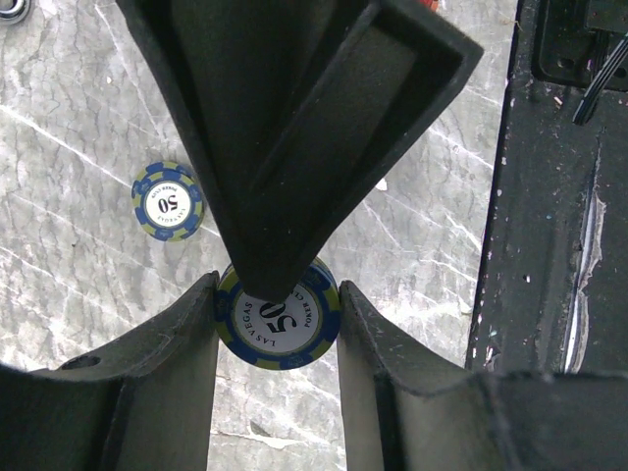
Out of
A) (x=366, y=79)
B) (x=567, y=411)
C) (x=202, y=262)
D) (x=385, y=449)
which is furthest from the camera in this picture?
(x=202, y=262)

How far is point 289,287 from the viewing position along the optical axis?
0.384ft

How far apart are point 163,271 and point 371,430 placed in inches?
8.25

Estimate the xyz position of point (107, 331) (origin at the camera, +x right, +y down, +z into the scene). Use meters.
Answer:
(-0.130, 0.060, 0.260)

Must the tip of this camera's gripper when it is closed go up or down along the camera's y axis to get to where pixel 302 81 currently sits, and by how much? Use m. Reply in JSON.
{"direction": "up", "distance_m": 0.050}

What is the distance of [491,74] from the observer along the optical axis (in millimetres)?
278

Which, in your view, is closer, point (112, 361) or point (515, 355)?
point (112, 361)

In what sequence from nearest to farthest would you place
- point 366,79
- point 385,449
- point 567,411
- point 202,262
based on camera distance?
point 567,411
point 385,449
point 366,79
point 202,262

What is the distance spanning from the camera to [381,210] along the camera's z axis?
27.3cm

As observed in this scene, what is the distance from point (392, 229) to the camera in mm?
274

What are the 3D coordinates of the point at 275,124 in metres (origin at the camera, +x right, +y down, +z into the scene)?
(-0.009, -0.024, 0.093)

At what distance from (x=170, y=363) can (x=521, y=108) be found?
27.8 cm

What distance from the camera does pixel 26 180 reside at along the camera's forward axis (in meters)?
0.255

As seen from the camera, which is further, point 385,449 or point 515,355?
point 515,355

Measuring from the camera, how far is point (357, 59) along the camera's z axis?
8.6 cm

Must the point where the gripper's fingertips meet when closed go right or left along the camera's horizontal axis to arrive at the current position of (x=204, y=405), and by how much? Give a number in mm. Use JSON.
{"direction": "left", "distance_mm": 18}

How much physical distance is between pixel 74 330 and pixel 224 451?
0.122 meters

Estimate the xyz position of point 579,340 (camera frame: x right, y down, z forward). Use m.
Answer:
(0.174, 0.069, 0.280)

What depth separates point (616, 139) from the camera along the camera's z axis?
28.1 centimetres

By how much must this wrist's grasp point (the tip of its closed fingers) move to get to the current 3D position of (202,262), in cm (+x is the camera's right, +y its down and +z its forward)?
(-5.9, -0.1, 11.6)

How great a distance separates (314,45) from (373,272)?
0.661ft

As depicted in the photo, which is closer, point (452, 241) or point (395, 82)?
point (395, 82)

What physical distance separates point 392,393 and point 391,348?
0.074 feet

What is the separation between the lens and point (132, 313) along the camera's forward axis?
26.1cm

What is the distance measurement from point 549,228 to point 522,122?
7.2 cm

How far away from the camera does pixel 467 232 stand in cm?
27.8

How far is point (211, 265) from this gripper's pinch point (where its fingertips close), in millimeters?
128
